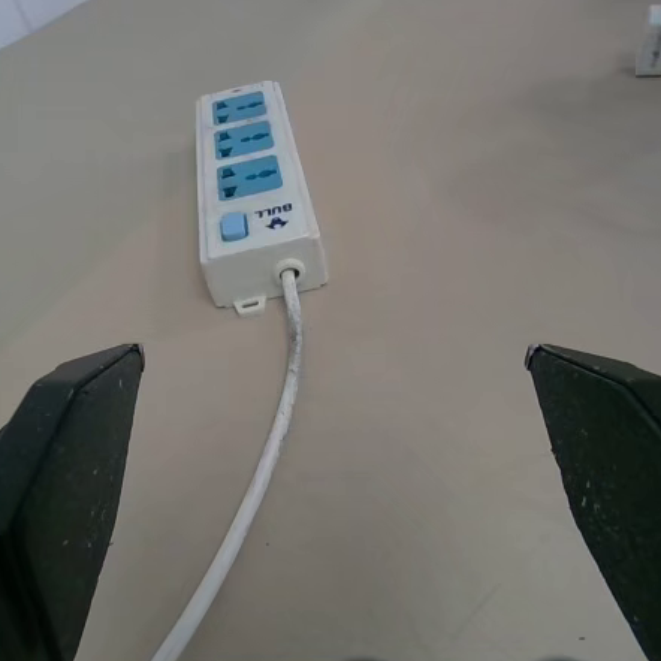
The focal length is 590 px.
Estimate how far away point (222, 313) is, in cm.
28.2
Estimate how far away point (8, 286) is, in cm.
32.8
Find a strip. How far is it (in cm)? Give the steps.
Pixel: (254, 186)
Edge pixels: (198, 212), (305, 184)
Apparent size = sqrt((305 - 198)**2 + (212 - 184)**2) = 111 px
Actual size ~ 5.3 cm
Depth = focal length * actual size / apparent size = 590 * 5.3 / 111 = 28.2 cm
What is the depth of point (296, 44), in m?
0.476
